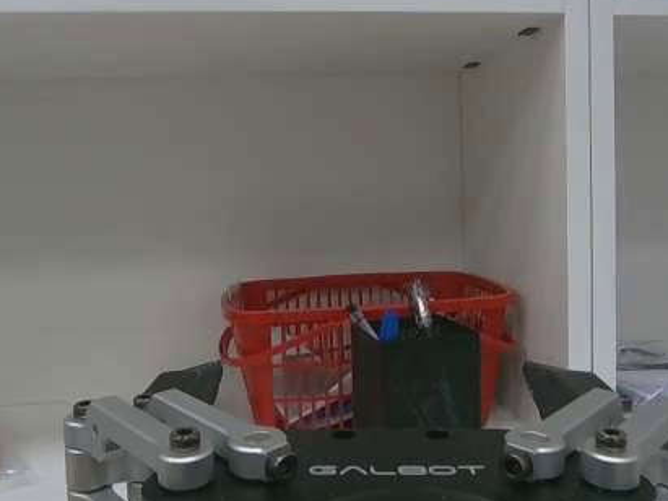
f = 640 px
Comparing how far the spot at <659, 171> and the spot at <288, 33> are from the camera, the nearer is the spot at <288, 33>.
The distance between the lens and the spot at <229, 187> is 26 inches.
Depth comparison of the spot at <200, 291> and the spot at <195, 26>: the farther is the spot at <200, 291>.
